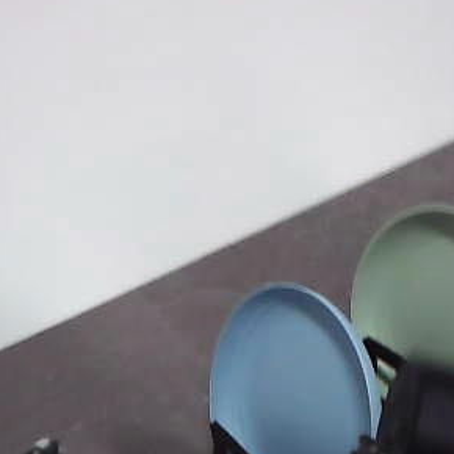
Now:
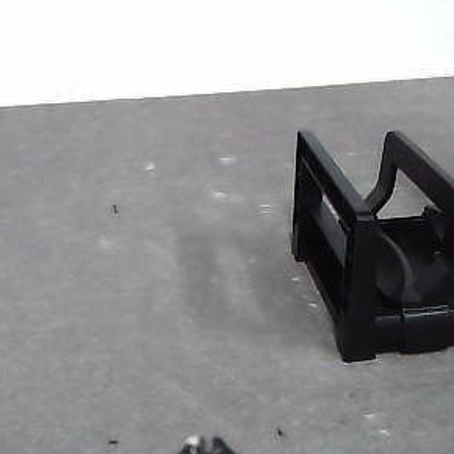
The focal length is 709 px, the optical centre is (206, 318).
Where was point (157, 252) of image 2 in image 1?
out of view
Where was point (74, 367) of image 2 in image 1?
out of view
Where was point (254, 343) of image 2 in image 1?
out of view
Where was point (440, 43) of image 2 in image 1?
[123, 268]
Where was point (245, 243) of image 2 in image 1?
out of view
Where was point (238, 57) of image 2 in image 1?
out of view
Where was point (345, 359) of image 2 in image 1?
out of view
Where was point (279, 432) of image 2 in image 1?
out of view
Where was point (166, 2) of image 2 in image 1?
out of view
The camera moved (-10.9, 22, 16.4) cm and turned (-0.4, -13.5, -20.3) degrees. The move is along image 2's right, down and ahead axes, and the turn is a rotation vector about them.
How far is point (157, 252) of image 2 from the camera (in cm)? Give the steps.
In image 1: out of view, so can't triangulate
Depth: about 45.4 cm
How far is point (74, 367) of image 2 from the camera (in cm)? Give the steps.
In image 1: out of view, so can't triangulate
Depth: about 35.7 cm
